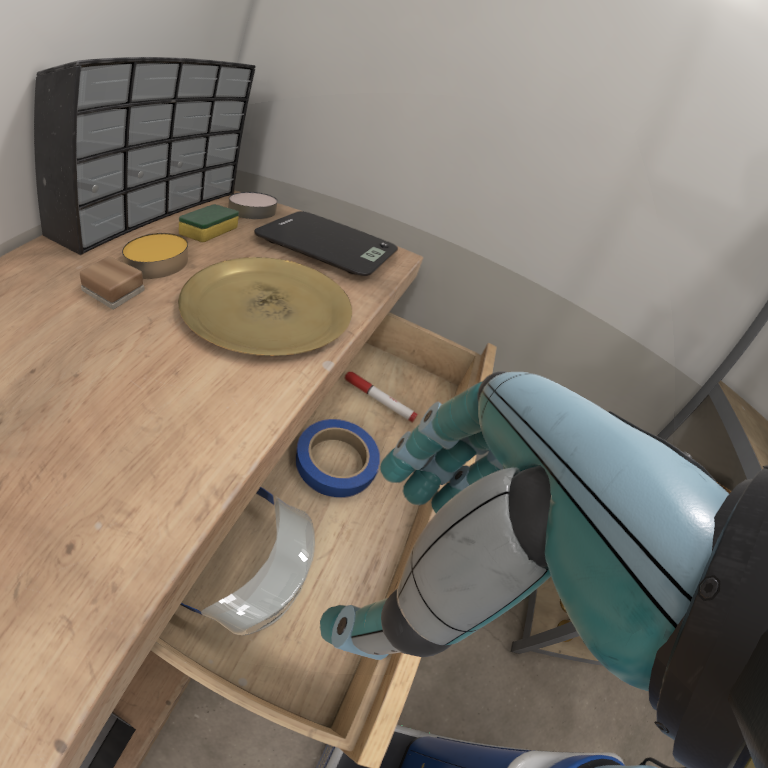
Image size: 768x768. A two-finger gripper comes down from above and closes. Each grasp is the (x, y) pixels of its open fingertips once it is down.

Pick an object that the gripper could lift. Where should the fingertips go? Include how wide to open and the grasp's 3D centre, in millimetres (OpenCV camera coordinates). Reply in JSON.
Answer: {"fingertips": [[88, 299], [147, 284]], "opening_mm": 82, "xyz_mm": [-334, -116, 372]}

